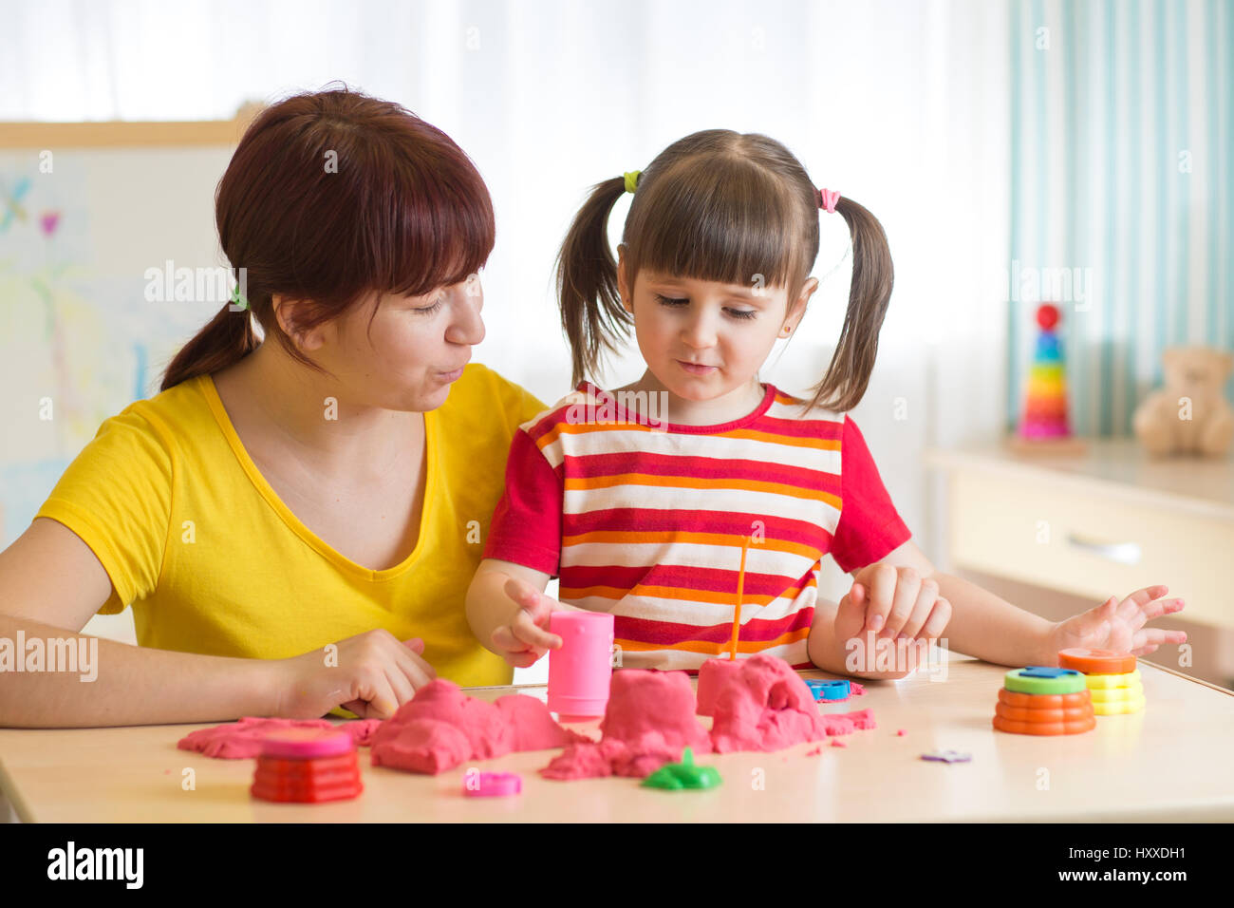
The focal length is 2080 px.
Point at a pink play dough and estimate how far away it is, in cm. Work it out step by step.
Pixel: (674, 727)
Edge pixels: (541, 771), (871, 711)
Size in the image = √((871 - 541)² + (771 - 711)²) = 335 px
Real size ≈ 20.5 cm
Depth = focal length × real size / size in the image = 2080 × 20.5 / 335 = 127.3 cm
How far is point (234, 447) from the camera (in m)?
1.561
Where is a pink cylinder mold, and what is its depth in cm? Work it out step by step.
Pixel: (580, 665)
Edge pixels: (575, 720), (585, 612)
Size in the image = √((585 - 575)² + (720 - 612)²) = 108 px
Real size ≈ 7.2 cm
Depth = focal length × real size / size in the image = 2080 × 7.2 / 108 = 138.7 cm
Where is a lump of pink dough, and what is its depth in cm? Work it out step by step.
Pixel: (461, 730)
Edge pixels: (373, 738), (583, 738)
Size in the image = 583 - 373 = 210 px
Real size ≈ 12.8 cm
Depth = focal length × real size / size in the image = 2080 × 12.8 / 210 = 126.8 cm
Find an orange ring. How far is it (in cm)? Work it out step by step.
Pixel: (1044, 727)
Edge pixels: (995, 727), (1096, 727)
Size in the image = 1096 - 995 = 101 px
Real size ≈ 6.4 cm
Depth = focal length × real size / size in the image = 2080 × 6.4 / 101 = 131.8 cm
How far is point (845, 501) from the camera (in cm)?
160.7
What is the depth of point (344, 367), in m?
1.512
